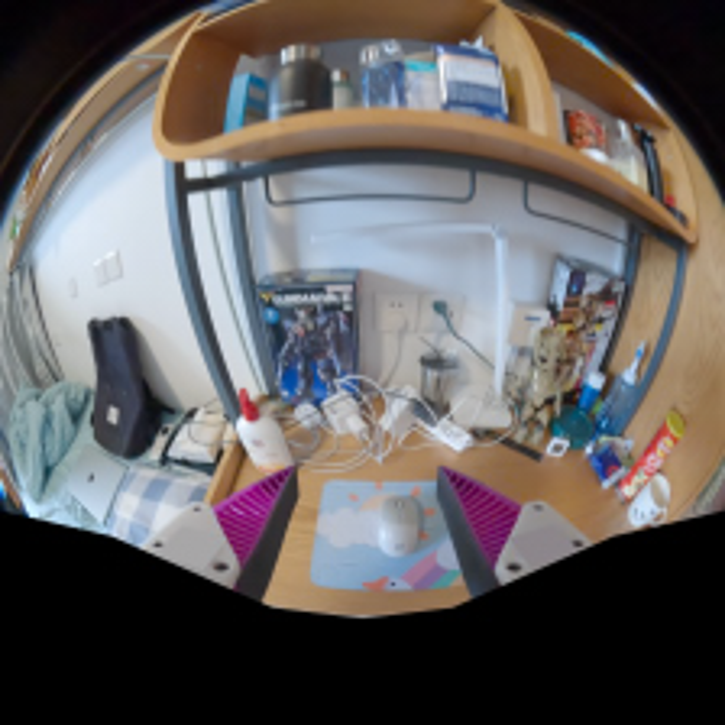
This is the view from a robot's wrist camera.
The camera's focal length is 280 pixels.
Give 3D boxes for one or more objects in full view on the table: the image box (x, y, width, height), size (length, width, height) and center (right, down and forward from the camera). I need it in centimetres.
1. white bottle with red cap: [236, 388, 59, 85], [8.0, 3.6, 15.6], [-16.8, 15.0, 46.7] cm
2. white power strip: [418, 418, 55, 35], [10.7, 3.4, 4.5], [16.7, 15.0, 53.7] cm

